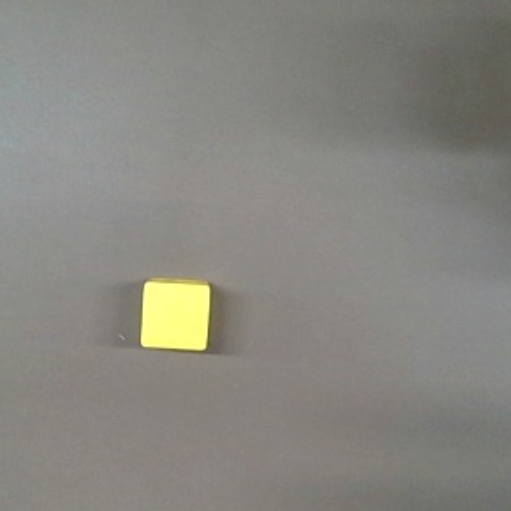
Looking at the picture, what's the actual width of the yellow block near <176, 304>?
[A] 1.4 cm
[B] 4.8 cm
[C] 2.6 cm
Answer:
[B]
